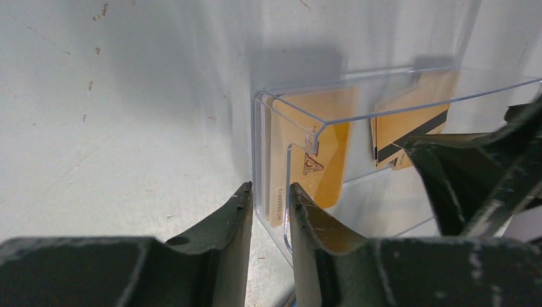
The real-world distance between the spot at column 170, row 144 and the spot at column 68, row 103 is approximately 4.7 cm.
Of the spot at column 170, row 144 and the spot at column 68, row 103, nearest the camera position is the spot at column 68, row 103.
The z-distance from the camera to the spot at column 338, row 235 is 7.9 cm.
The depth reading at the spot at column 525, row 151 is 10.1 cm.
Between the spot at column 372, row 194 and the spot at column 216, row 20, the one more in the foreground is the spot at column 216, row 20.
